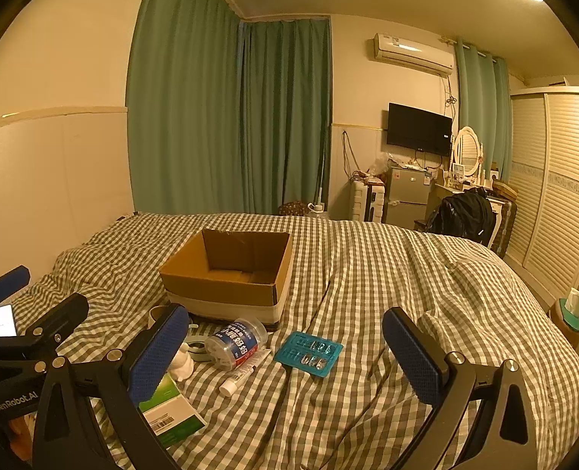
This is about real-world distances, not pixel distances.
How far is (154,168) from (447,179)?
8.188 feet

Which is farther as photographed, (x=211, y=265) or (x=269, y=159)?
(x=269, y=159)

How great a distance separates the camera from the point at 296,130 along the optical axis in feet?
7.632

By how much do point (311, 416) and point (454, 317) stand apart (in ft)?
0.979

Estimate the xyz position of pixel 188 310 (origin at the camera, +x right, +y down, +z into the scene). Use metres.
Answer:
(-0.193, 0.144, 0.403)

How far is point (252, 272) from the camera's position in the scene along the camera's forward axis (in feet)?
1.864

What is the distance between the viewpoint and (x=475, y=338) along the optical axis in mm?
237

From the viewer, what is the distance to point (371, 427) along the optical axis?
0.187m

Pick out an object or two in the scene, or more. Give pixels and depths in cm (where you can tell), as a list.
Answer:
- lit phone (5, 320)
- small white tube (243, 375): 28.8 cm
- white figurine (181, 365): 27.4 cm
- small fridge (406, 197): 191.5 cm
- blue label (236, 343): 31.2 cm
- teal blister pack (309, 353): 33.9 cm

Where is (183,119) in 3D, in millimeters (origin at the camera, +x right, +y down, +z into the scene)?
(-685, -761, 1277)

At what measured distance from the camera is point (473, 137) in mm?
1799

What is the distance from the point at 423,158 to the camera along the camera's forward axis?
2083mm

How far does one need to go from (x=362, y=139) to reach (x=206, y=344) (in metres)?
2.356

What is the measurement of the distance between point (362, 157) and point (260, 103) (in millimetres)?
1240

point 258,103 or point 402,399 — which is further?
point 258,103

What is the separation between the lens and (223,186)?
80.95 inches

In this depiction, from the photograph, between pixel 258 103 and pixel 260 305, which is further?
pixel 258 103

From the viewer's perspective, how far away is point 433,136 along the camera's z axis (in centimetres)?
194.6
